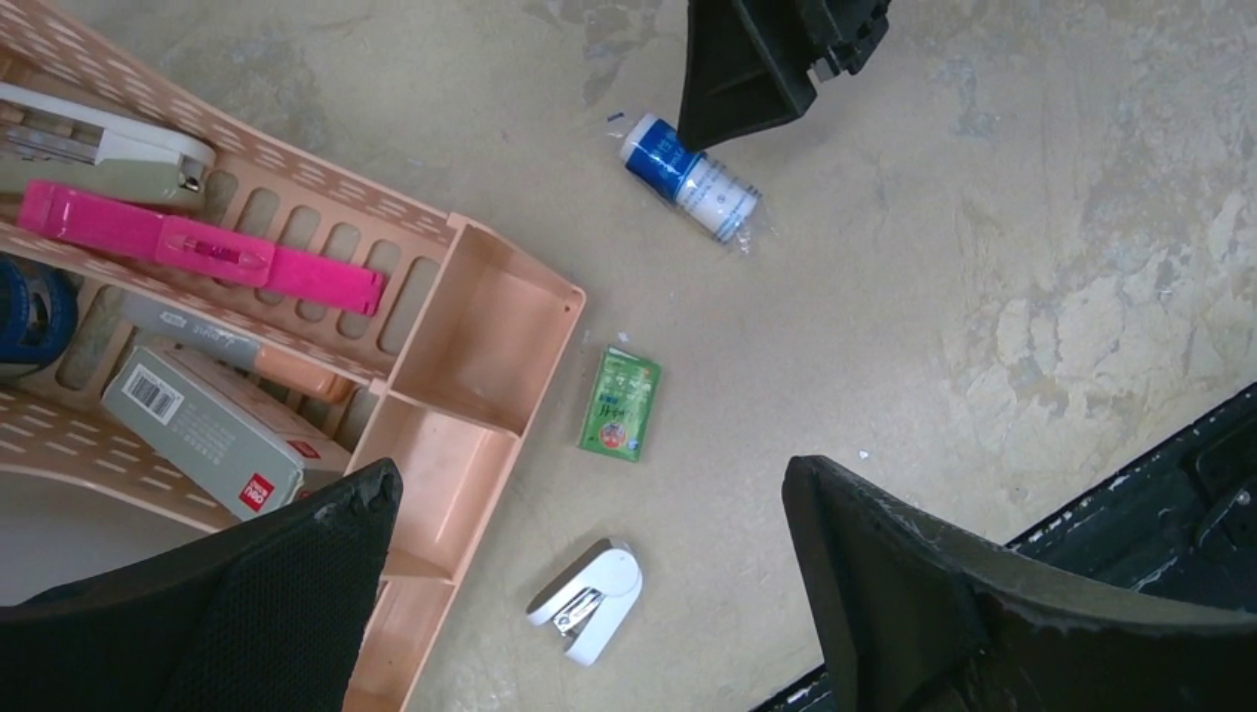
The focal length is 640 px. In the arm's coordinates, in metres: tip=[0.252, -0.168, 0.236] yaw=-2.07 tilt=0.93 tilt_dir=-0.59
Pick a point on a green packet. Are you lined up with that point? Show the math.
Green packet: pixel (612, 433)
Spot straight below the gripper: (577, 440)
Error right in the image ~ 0.020 m
Error up in the image ~ 0.004 m
Image right, in the arm's axes = (cos(yaw), sin(yaw)) = (cos(-2.07), sin(-2.07)) = (-0.479, -0.878)
Image up, in the arm's axes = (-sin(yaw), cos(yaw)) = (0.878, -0.479)
Move = error right * image right + error up * image up = 0.020 * (-0.479, -0.878) + 0.004 * (0.878, -0.479) = (-0.006, -0.019) m
New position = tip + move = (0.252, -0.168) + (-0.006, -0.019) = (0.246, -0.187) m
Length of the move = sqrt((-0.006)**2 + (-0.019)**2) = 0.01992 m
Lined up (within 0.02 m)? 0.01992 < 0.02, so yes
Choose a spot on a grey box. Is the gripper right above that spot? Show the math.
Grey box: pixel (260, 459)
Spot straight below the gripper: (577, 440)
Error right in the image ~ -0.137 m
Error up in the image ~ -0.006 m
Image right, in the arm's axes = (cos(yaw), sin(yaw)) = (cos(-2.07), sin(-2.07)) = (-0.479, -0.878)
Image up, in the arm's axes = (-sin(yaw), cos(yaw)) = (0.878, -0.479)
Move = error right * image right + error up * image up = -0.137 * (-0.479, -0.878) + (-0.006) * (0.878, -0.479) = (0.060, 0.123) m
New position = tip + move = (0.252, -0.168) + (0.060, 0.123) = (0.312, -0.045) m
Length of the move = sqrt(0.060**2 + 0.123**2) = 0.137 m
Lined up (within 0.02 m)? 0.137 >= 0.02, so no
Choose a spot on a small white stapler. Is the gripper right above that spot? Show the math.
Small white stapler: pixel (587, 600)
Spot straight below the gripper: (577, 440)
Error right in the image ~ 0.006 m
Error up in the image ~ -0.086 m
Image right, in the arm's axes = (cos(yaw), sin(yaw)) = (cos(-2.07), sin(-2.07)) = (-0.479, -0.878)
Image up, in the arm's axes = (-sin(yaw), cos(yaw)) = (0.878, -0.479)
Move = error right * image right + error up * image up = 0.006 * (-0.479, -0.878) + (-0.086) * (0.878, -0.479) = (-0.078, 0.036) m
New position = tip + move = (0.252, -0.168) + (-0.078, 0.036) = (0.174, -0.132) m
Length of the move = sqrt((-0.078)**2 + 0.036**2) = 0.086 m
Lined up (within 0.02 m)? 0.086 >= 0.02, so no
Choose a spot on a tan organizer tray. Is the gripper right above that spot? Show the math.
Tan organizer tray: pixel (491, 359)
Spot straight below the gripper: (577, 440)
Error right in the image ~ -0.049 m
Error up in the image ~ 0.045 m
Image right, in the arm's axes = (cos(yaw), sin(yaw)) = (cos(-2.07), sin(-2.07)) = (-0.479, -0.878)
Image up, in the arm's axes = (-sin(yaw), cos(yaw)) = (0.878, -0.479)
Move = error right * image right + error up * image up = -0.049 * (-0.479, -0.878) + 0.045 * (0.878, -0.479) = (0.063, 0.021) m
New position = tip + move = (0.252, -0.168) + (0.063, 0.021) = (0.315, -0.147) m
Length of the move = sqrt(0.063**2 + 0.021**2) = 0.066 m
Lined up (within 0.02 m)? 0.066 >= 0.02, so no
